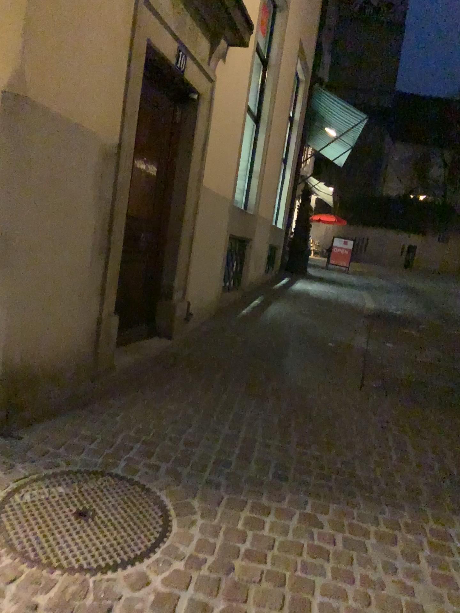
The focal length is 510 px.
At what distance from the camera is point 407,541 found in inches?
86.6

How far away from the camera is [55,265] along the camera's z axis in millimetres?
2822

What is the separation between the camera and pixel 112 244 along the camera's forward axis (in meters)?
3.41

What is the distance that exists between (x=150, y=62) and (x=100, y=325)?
197 cm

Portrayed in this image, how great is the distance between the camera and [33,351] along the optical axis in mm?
2756

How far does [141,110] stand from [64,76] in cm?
129

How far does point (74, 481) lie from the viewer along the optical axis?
2326 mm

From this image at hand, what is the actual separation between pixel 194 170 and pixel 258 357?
6.21ft

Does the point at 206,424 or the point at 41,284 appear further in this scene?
the point at 206,424

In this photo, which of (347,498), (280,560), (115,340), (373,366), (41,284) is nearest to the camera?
(280,560)

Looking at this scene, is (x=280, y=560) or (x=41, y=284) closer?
(x=280, y=560)

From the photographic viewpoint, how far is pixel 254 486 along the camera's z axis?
2508mm

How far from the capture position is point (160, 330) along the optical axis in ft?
15.9

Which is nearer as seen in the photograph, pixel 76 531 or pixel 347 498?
pixel 76 531

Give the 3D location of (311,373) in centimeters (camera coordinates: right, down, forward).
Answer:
(71, 64, 441)

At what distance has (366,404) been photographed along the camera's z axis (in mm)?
3844

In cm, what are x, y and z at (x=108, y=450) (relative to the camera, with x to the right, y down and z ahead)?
(-63, 78, 265)

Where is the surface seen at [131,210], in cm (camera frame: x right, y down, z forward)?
(-75, -69, 393)

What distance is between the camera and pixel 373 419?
3.57 meters

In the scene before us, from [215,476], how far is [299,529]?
53cm

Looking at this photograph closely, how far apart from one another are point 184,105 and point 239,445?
3.14 metres

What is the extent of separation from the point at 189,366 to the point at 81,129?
2.04 m

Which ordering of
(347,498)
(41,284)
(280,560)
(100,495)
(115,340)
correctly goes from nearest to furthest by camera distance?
(280,560), (100,495), (347,498), (41,284), (115,340)
